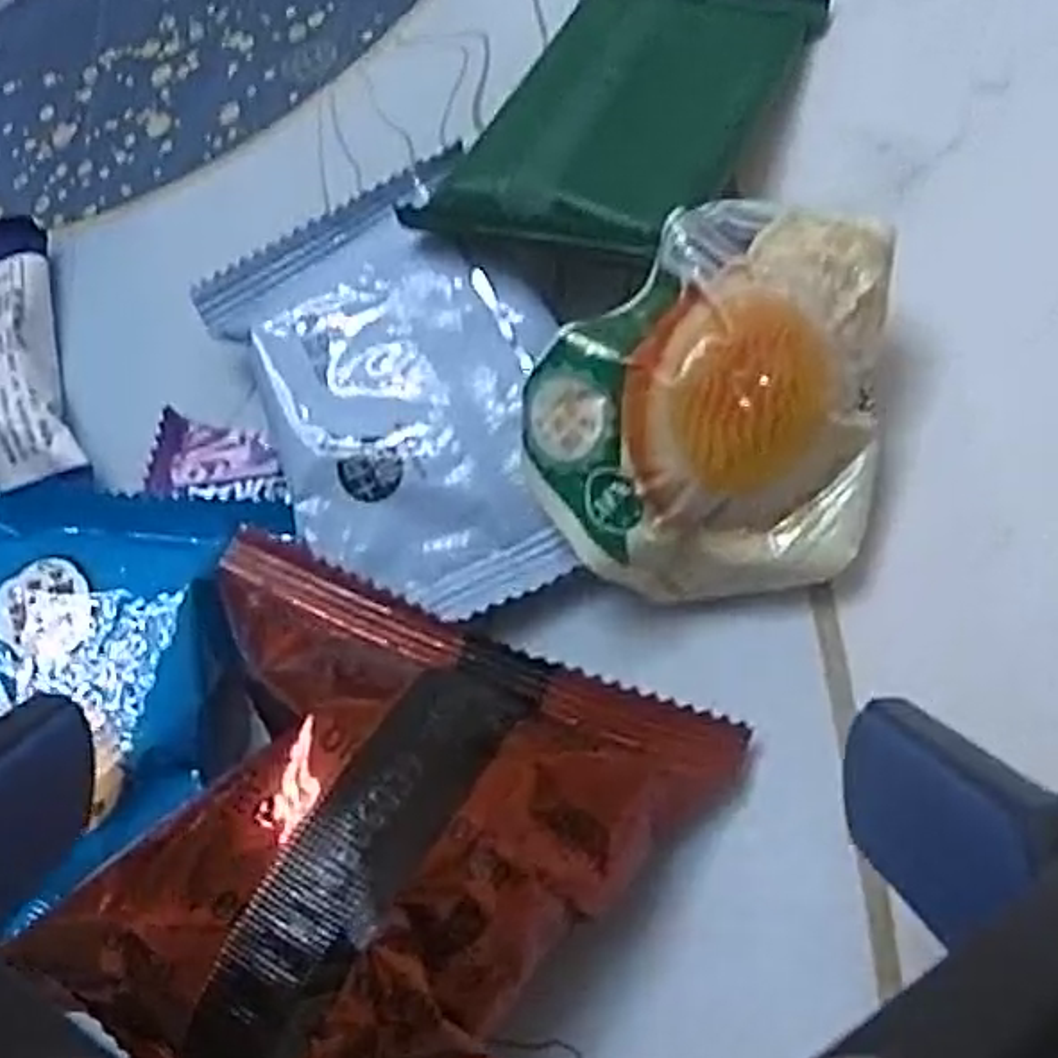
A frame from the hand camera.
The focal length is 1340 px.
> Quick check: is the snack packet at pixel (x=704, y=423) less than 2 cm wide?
nope
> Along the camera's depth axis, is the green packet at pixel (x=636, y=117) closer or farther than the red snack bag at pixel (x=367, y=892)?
farther
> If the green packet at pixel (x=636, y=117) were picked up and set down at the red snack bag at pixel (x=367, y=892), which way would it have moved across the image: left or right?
left
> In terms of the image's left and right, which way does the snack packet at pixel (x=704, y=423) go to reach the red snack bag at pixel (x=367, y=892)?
left
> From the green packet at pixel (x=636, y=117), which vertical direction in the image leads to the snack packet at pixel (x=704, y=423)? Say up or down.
down
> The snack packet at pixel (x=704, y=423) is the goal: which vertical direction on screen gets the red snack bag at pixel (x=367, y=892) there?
up
